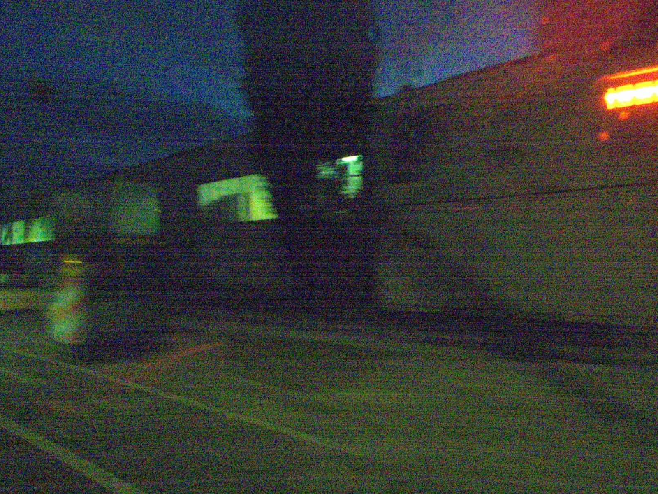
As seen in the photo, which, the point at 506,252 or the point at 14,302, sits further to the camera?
the point at 14,302

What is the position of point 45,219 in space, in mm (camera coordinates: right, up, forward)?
(-26802, 2448, 39500)

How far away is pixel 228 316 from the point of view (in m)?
11.1

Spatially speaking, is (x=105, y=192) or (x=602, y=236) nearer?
(x=602, y=236)

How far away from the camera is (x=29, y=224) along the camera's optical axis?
4218cm

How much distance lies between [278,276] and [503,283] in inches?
491

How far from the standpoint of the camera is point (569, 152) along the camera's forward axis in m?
8.09

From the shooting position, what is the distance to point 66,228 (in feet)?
75.4

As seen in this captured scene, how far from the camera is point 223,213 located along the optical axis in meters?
22.7

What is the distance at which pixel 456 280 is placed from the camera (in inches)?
326

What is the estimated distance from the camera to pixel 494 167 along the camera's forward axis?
29.3 feet

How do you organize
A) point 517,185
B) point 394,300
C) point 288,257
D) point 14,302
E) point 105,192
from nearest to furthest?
point 517,185 < point 394,300 < point 14,302 < point 288,257 < point 105,192

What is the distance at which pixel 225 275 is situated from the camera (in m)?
22.0

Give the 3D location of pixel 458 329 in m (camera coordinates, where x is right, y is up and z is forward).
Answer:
(2.85, -1.73, 8.69)

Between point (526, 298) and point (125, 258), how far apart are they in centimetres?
1903

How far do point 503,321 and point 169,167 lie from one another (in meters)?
23.2

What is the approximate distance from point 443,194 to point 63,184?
73.6ft

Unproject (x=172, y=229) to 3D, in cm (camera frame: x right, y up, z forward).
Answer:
(-959, 106, 2531)

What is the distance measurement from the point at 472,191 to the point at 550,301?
9.38 feet

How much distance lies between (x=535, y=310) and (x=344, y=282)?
9644mm

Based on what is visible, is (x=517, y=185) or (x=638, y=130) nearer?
(x=638, y=130)

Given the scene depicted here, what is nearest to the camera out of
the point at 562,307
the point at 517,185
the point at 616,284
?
the point at 616,284

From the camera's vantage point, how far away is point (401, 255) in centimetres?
1020
